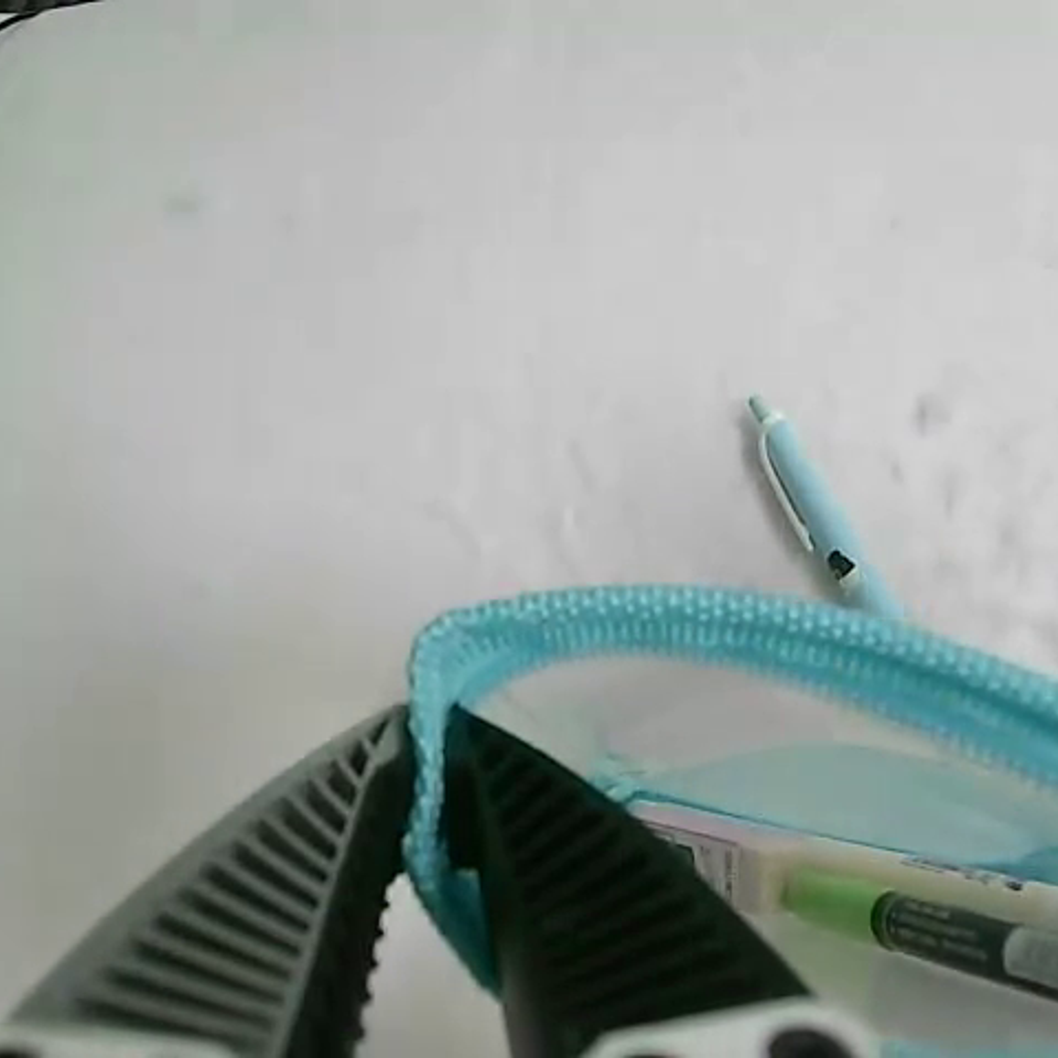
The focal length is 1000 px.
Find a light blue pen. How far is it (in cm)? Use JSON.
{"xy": [825, 534], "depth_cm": 27.3}
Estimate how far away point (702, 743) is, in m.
0.249
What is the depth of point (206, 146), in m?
0.330
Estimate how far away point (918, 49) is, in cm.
29.8
